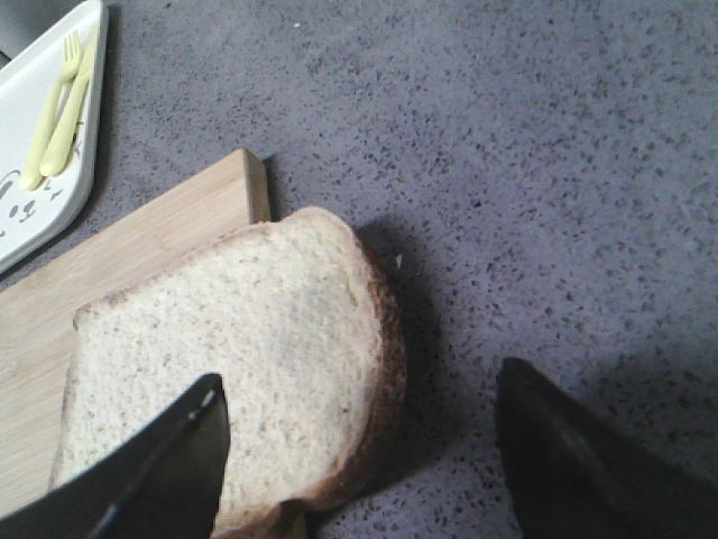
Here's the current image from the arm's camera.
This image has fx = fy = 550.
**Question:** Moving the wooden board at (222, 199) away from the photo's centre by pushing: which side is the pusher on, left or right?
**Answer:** right

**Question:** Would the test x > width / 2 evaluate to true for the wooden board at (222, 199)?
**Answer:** no

